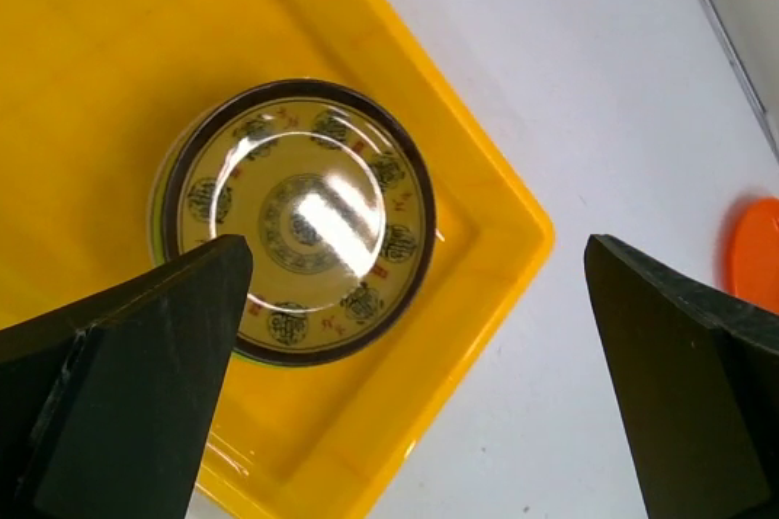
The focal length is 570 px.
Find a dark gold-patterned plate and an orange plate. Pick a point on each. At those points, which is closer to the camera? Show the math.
Dark gold-patterned plate: pixel (303, 167), depth ≈ 30.9 cm
Orange plate: pixel (763, 271), depth ≈ 62.5 cm
Compare the depths: 30.9 < 62.5
Closer to the camera: dark gold-patterned plate
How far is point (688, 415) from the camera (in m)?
0.092
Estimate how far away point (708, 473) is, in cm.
8.5
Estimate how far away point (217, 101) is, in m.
0.326
